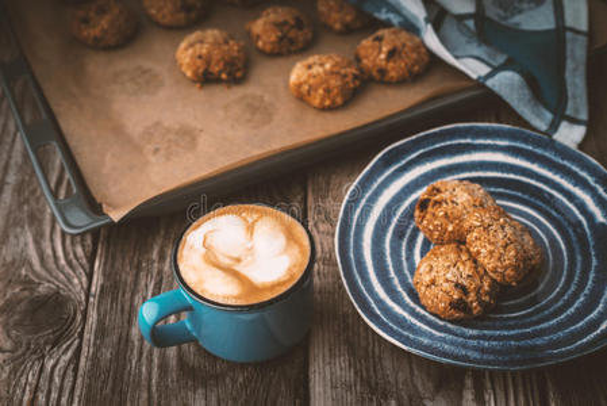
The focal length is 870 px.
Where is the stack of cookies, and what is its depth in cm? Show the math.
Location: (468, 249)
Endpoints: (463, 180), (475, 316)
Size in pixels = √((475 − 463)² + (316 − 180)²) = 137 px
Physical size ≈ 8.7 cm
Depth = focal length × physical size ÷ size in pixels = 870 × 8.7 ÷ 137 = 55.2 cm
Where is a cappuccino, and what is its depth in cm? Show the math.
Location: (244, 255)
Endpoints: (177, 263), (310, 245)
Size in pixels = √((310 − 177)² + (263 − 245)²) = 134 px
Physical size ≈ 8.1 cm
Depth = focal length × physical size ÷ size in pixels = 870 × 8.1 ÷ 134 = 52.6 cm
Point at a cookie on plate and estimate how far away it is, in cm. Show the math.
Location: (453, 283)
Endpoints: (419, 261), (491, 306)
Size in pixels = √((491 − 419)² + (306 − 261)²) = 85 px
Physical size ≈ 5.3 cm
Depth = focal length × physical size ÷ size in pixels = 870 × 5.3 ÷ 85 = 54.2 cm
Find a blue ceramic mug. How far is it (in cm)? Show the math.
Location: (231, 320)
Endpoints: (139, 321), (311, 318)
Size in pixels = √((311 − 139)² + (321 − 318)²) = 172 px
Physical size ≈ 10.5 cm
Depth = focal length × physical size ÷ size in pixels = 870 × 10.5 ÷ 172 = 53.1 cm
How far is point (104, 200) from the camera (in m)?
0.67
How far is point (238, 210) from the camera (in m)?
0.54
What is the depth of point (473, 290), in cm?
54.0
